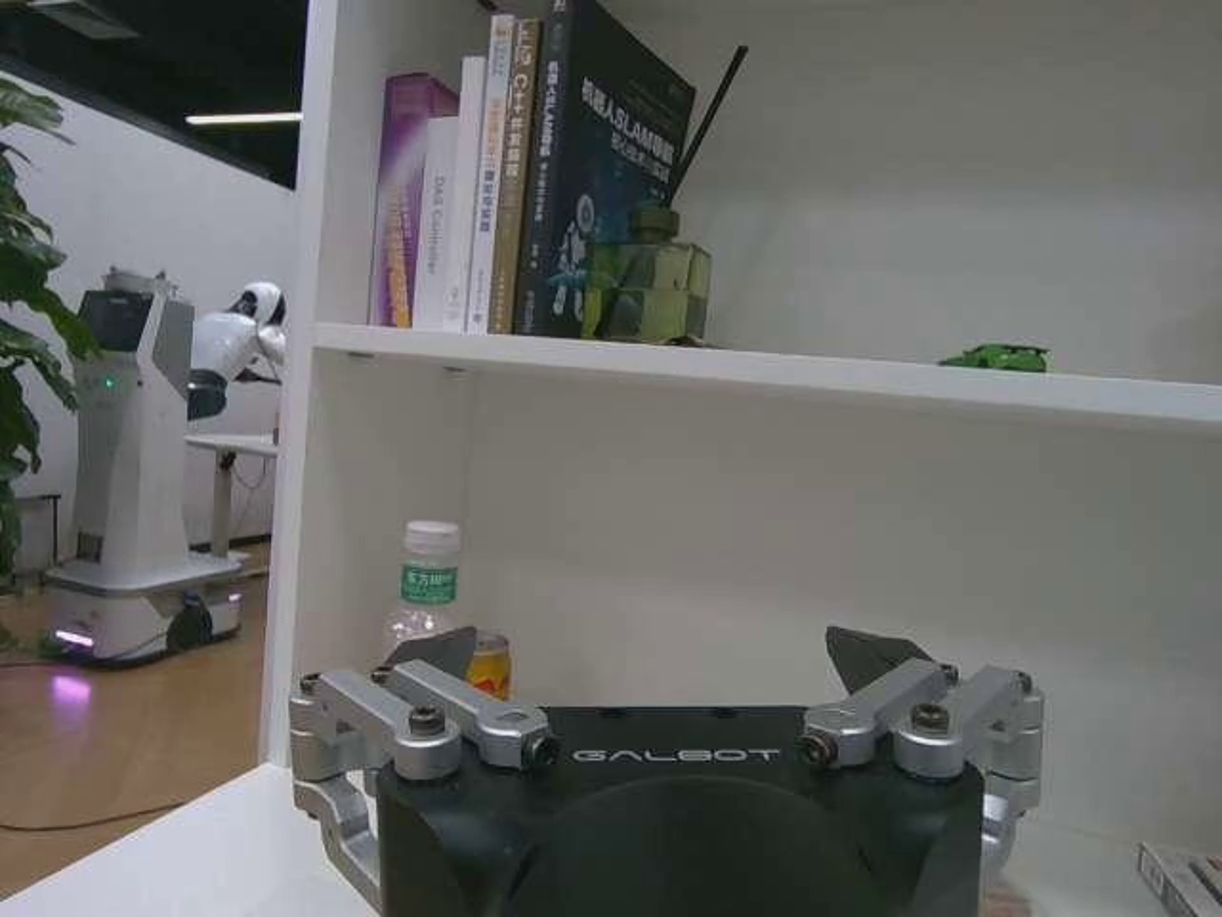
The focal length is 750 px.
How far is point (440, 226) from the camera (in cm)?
57.1
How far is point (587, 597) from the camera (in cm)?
73.2
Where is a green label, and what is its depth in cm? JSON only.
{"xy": [426, 583], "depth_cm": 54.0}
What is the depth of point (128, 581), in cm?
249.8
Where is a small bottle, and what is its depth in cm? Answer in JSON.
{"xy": [646, 285], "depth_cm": 57.5}
